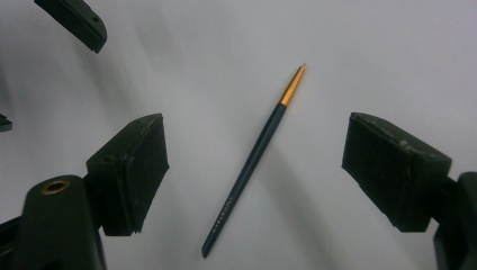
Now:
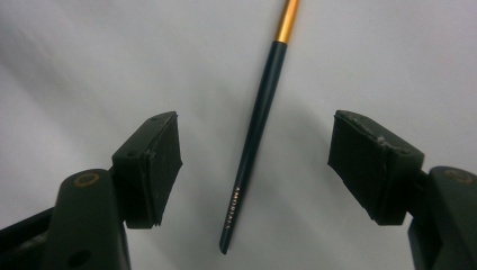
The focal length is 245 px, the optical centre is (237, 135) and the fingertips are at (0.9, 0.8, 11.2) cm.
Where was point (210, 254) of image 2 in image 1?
[191, 256]
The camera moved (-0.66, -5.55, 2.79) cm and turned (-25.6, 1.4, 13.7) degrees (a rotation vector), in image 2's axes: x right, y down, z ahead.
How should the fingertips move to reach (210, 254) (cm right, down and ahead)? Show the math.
Match in image 1: (191, 256)
Lens distortion: small
Without the rotation = (191, 256) rotated by (25.6, -1.4, -13.7) degrees = (205, 146)
Shift in y = 146 - 254 = -108 px
Pixels from centre = 146 - 135 = 11 px
Depth = (focal length * move down - pixels from centre * move ahead) / shift = (245 * (-5.55) - 11 * 2.79) / (-108) = (-1359.75 - 30.69) / (-108) = -1390.44 / (-108) = 12.9 cm
Right of the camera = (x - centre x) * depth / focal length = (210 - 237) * 12.9 / 245 = -1.4 cm
Down from the camera = (y - centre y) * depth / focal length = (254 - 135) * 12.9 / 245 = 6.3 cm
From the fingertips = (right, down, depth) - fingertips = (-1.4, 6.3, 12.9) - (0.9, 0.8, 11.2) = (-2.3, 5.5, 1.7) cm
Would closing now pinch that exact spot? no
